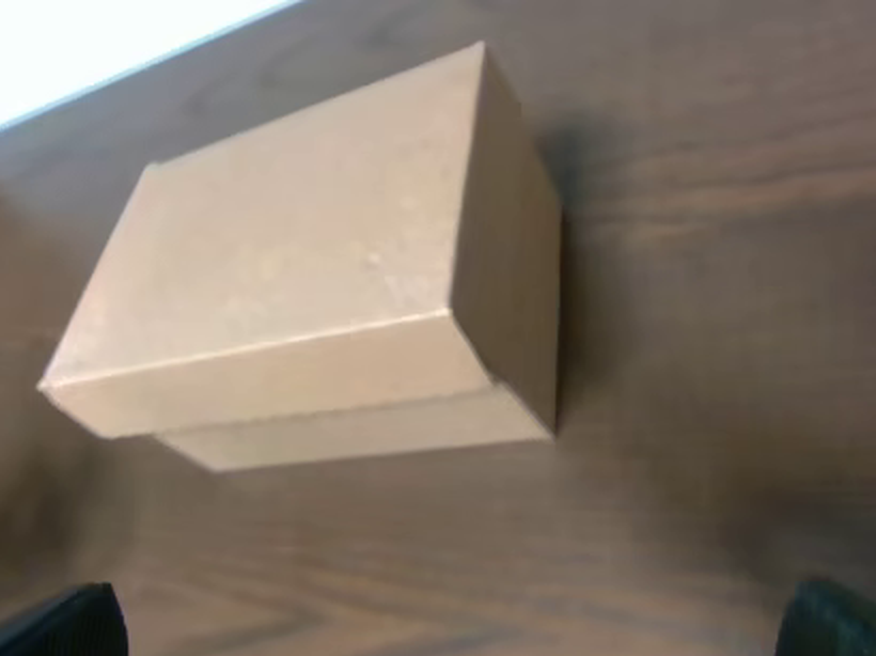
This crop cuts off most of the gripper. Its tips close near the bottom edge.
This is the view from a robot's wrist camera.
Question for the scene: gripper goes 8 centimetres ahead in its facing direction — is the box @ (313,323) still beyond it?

Yes

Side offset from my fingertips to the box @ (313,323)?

4.5 centimetres left.

